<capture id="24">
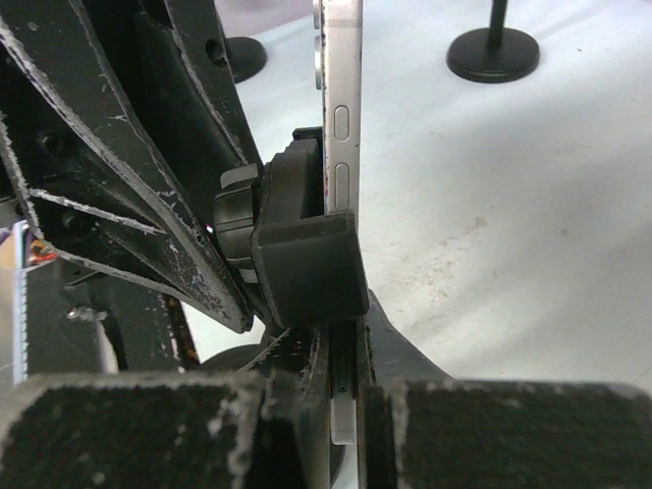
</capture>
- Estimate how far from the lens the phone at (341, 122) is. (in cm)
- about 9.3 cm
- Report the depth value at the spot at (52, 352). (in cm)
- about 37.3 cm
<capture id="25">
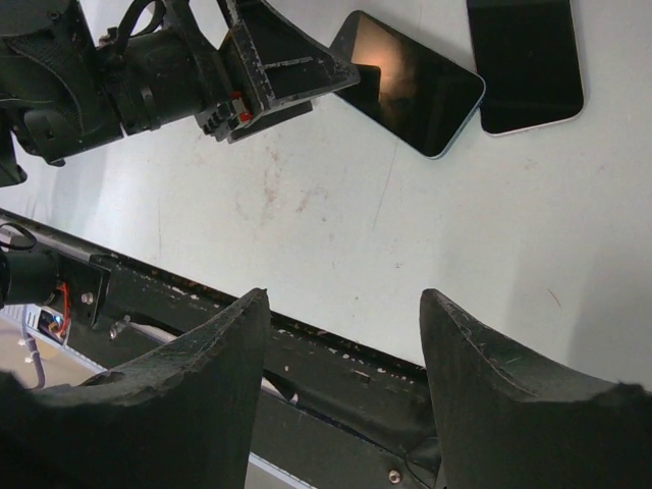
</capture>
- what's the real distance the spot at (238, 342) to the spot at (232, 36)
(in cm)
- about 20.8 cm
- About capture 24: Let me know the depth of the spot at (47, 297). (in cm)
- about 41.2 cm
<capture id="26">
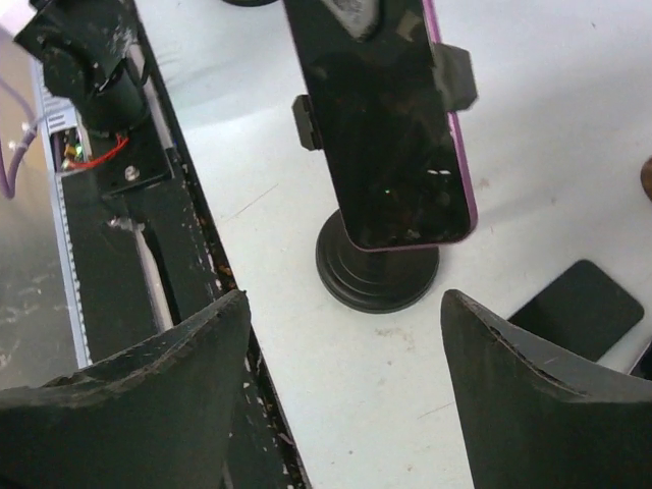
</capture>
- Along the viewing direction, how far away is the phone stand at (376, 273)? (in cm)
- about 38.3 cm
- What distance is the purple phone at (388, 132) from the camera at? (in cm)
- about 19.5 cm
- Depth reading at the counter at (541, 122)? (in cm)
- about 48.3 cm
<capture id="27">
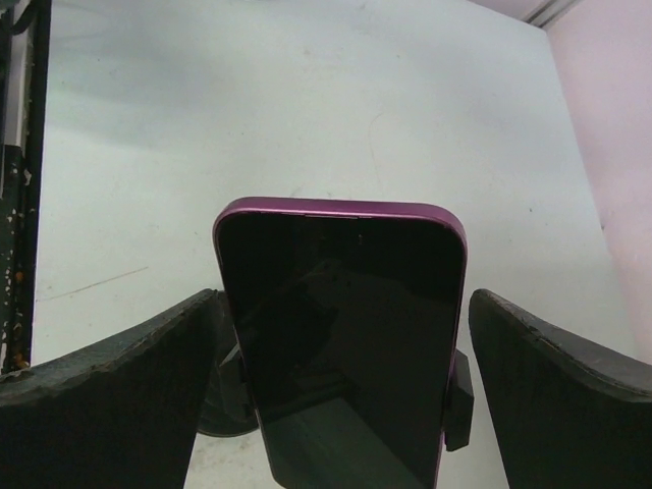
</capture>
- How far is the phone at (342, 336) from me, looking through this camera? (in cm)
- about 13.6 cm
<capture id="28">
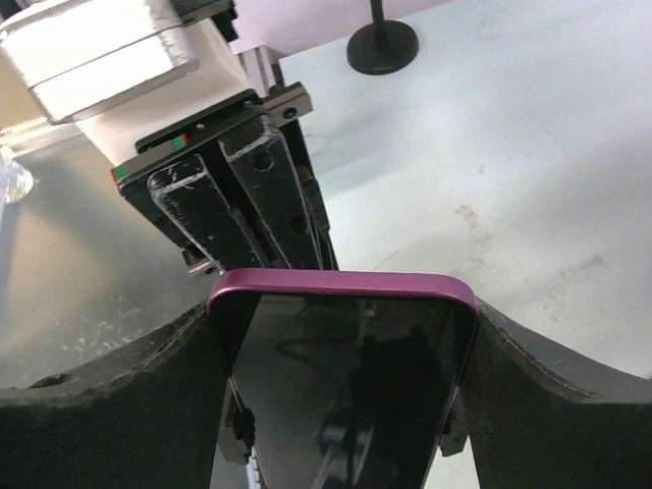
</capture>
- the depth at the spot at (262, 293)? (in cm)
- about 11.0 cm
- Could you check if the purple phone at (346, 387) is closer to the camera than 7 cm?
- no
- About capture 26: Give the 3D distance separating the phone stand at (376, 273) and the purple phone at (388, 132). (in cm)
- about 20.3 cm
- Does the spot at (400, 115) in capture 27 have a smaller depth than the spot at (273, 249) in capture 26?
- no
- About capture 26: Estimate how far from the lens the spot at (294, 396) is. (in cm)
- about 35.3 cm
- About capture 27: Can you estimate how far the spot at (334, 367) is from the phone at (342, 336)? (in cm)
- about 1.4 cm
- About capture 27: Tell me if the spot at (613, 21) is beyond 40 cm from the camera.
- yes
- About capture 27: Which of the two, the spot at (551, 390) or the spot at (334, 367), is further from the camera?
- the spot at (334, 367)
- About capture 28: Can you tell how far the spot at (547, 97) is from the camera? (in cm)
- about 57.1 cm
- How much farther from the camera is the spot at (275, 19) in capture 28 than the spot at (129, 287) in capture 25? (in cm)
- 22.5 cm
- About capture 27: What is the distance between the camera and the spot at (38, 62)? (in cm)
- about 36.1 cm
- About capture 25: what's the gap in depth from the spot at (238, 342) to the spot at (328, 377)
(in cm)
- about 26.8 cm
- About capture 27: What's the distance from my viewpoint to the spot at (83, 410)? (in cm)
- about 7.5 cm
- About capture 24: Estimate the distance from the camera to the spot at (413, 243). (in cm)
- about 38.8 cm
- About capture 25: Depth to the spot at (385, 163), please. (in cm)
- about 36.6 cm
